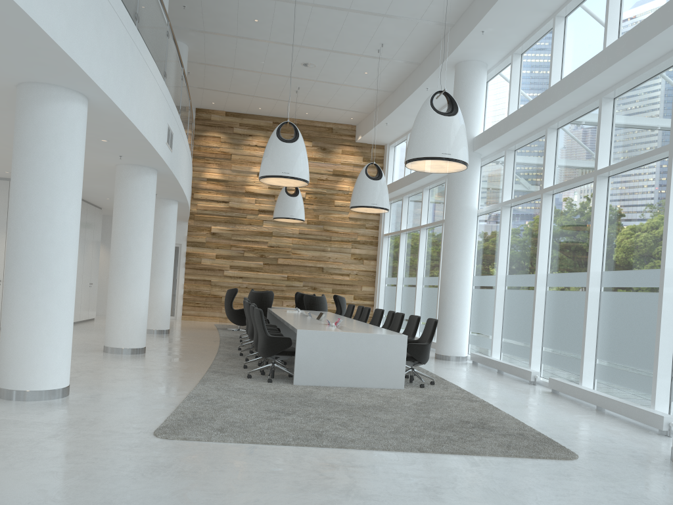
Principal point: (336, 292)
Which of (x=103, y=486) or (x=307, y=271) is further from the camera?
(x=307, y=271)

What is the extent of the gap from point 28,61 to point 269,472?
410 cm

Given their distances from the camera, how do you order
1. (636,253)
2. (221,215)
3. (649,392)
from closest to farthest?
(649,392)
(636,253)
(221,215)

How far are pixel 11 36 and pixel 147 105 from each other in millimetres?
3050

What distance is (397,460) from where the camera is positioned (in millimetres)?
4530

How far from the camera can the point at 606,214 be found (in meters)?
8.11

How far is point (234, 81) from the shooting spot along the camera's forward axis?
15682 millimetres

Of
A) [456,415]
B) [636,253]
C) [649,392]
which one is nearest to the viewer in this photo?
[456,415]

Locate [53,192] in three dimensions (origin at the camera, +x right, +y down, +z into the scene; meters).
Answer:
(-2.78, -0.99, 5.73)

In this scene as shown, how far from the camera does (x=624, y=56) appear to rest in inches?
274

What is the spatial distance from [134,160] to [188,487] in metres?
6.79

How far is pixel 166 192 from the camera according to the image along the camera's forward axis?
1232cm

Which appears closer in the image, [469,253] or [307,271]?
[469,253]

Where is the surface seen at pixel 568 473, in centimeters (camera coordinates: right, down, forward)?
(178, 139, 449)

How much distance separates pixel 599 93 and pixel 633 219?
1985 millimetres

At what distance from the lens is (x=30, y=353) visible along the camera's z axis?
5.69 metres

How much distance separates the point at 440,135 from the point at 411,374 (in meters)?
3.33

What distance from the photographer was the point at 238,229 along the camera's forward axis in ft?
61.0

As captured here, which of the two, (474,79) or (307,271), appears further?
(307,271)

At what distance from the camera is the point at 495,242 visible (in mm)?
11828

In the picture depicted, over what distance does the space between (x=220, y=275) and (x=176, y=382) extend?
11530mm

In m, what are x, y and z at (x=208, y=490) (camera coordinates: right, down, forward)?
(-0.79, 1.22, 3.61)

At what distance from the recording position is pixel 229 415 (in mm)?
5586
